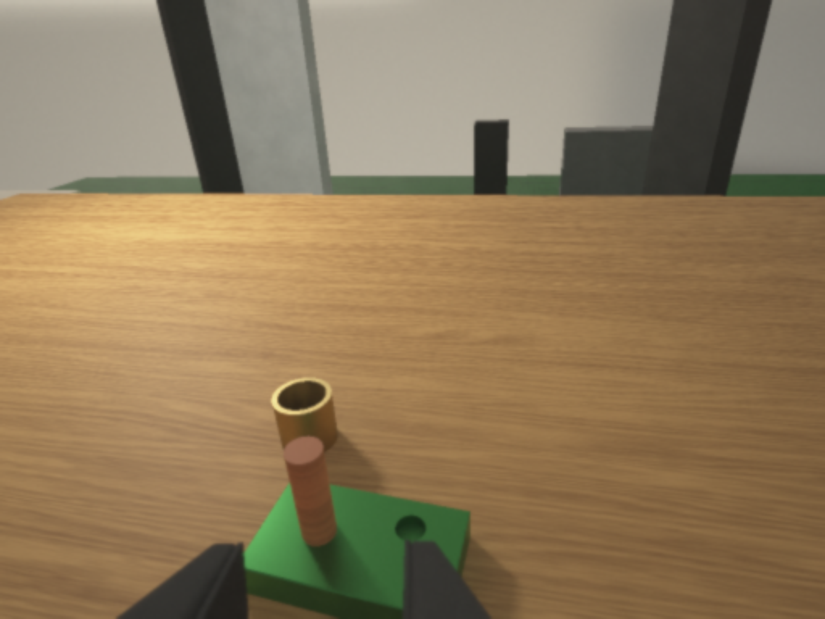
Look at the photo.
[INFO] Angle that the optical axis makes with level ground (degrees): 28°
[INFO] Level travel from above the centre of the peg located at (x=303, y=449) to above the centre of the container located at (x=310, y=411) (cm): 7.5cm
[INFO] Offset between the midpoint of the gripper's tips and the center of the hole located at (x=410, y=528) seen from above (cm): 7.4cm
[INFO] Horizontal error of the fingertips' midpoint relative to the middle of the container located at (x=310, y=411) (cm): 15.2cm
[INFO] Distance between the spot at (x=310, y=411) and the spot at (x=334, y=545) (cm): 7.0cm
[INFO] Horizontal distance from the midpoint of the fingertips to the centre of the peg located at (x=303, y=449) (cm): 7.8cm
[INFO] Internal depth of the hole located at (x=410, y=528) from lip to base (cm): 0.5cm
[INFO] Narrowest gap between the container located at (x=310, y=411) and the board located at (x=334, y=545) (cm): 2.8cm
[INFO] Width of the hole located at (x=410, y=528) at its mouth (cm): 1.2cm
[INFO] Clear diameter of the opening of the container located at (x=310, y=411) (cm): 2.5cm
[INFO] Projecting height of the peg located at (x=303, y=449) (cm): 4.3cm
